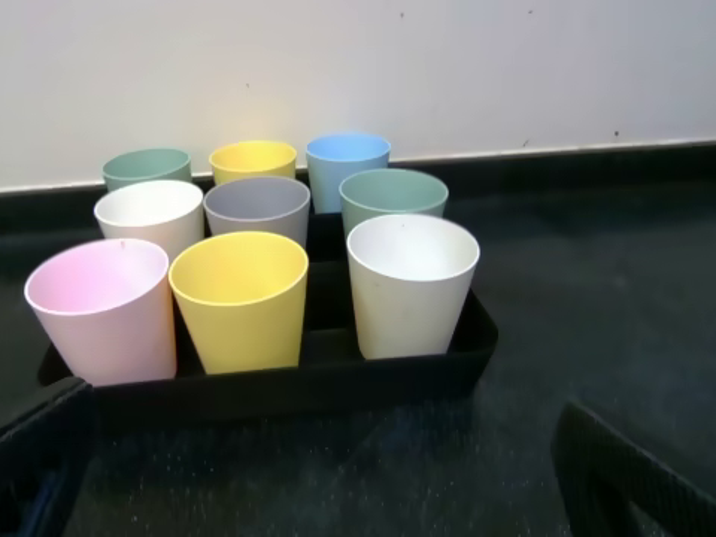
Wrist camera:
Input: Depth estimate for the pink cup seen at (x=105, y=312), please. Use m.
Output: 0.217
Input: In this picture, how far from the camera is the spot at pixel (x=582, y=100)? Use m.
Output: 0.514
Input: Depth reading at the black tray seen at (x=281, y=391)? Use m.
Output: 0.264
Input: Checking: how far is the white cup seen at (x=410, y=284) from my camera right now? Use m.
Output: 0.247
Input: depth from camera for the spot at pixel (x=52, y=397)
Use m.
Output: 0.089
